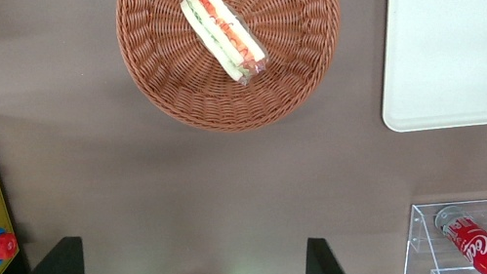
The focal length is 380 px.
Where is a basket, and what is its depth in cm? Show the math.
Position in the image: (155, 68)
Edge pixels: (116, 17), (339, 17)
Span in the image = 339 − 116 = 223 px
Real span ≈ 29.0 cm
Distance from the camera = focal length × real span / span in the image = 380 × 29.0 / 223 = 49.4 cm
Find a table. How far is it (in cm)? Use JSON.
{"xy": [28, 0], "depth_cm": 53.5}
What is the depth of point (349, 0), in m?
0.538
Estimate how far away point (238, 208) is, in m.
0.657
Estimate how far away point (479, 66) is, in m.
0.572
